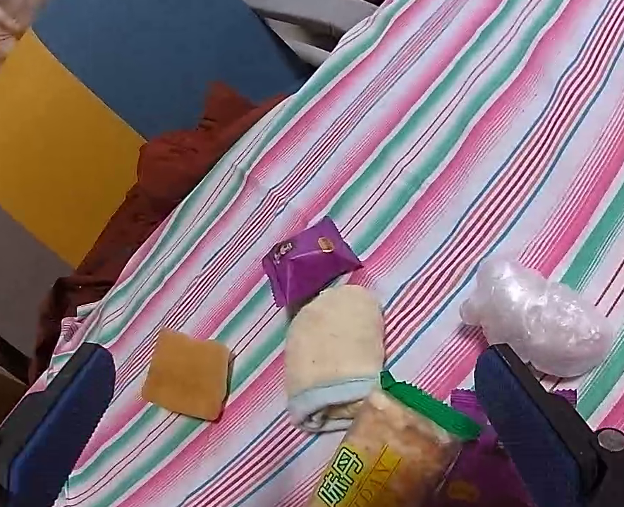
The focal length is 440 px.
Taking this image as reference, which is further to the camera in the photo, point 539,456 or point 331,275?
point 331,275

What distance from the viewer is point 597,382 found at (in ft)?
0.53

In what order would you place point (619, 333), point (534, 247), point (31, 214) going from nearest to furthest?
point (619, 333)
point (534, 247)
point (31, 214)

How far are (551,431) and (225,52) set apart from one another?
0.95 metres

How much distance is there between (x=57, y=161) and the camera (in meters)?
0.86

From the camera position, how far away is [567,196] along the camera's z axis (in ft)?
0.71

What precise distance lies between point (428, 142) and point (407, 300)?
0.13m

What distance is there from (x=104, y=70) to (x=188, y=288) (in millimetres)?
683

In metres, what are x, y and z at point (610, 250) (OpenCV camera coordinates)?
(0.154, 0.002, 0.186)

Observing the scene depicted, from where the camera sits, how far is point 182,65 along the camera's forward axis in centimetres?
85.2

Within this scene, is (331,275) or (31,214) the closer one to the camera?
(331,275)

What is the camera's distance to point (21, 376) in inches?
45.47

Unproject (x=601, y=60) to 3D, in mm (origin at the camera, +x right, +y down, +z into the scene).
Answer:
(209, -131, 236)

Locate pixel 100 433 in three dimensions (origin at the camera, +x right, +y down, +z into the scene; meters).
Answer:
(-0.207, 0.183, 0.371)

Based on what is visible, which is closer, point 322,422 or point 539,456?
point 539,456

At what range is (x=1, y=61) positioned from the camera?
859 millimetres

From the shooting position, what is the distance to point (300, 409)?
8.58 inches

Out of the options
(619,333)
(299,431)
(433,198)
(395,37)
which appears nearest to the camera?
(619,333)

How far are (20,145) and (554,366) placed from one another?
3.509ft

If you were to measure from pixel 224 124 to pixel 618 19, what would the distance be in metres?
0.63

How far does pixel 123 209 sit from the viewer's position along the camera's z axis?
0.91m

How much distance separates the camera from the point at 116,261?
2.638 ft

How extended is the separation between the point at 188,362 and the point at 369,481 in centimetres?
17.1
